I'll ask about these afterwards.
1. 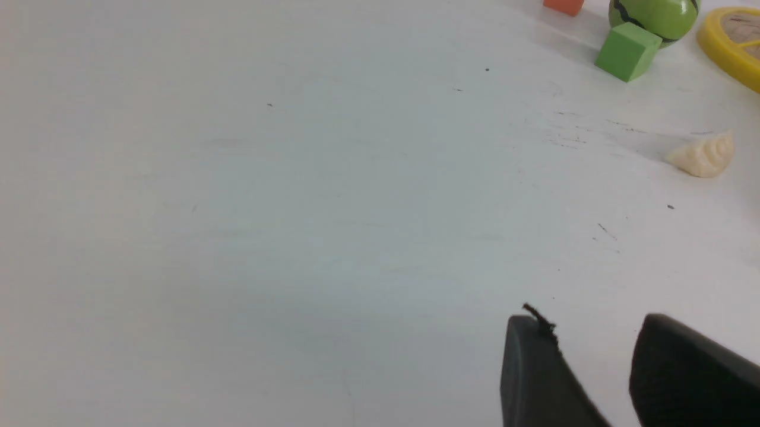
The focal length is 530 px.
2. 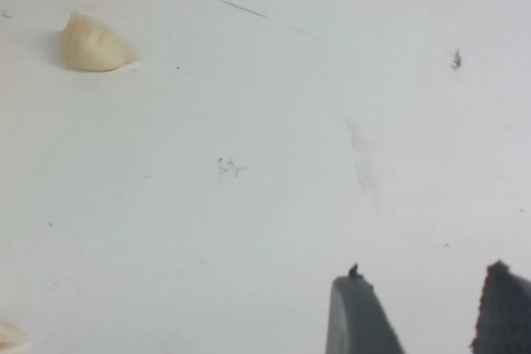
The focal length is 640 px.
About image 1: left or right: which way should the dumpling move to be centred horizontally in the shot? Left.
